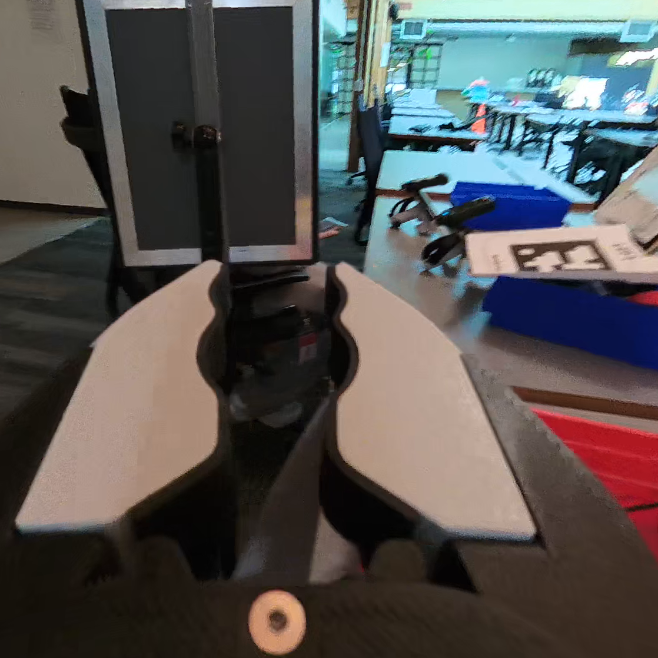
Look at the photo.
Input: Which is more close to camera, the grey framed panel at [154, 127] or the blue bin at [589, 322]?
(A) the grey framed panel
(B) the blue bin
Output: A
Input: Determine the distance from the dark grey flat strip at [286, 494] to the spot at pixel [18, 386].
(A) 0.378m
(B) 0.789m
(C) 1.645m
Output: C
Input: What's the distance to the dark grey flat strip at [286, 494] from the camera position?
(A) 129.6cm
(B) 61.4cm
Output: B
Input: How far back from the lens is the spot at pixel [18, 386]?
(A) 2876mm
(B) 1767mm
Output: B
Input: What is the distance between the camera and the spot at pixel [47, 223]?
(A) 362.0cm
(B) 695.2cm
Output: A
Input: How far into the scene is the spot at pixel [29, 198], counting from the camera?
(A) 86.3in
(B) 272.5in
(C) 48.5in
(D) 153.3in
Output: D
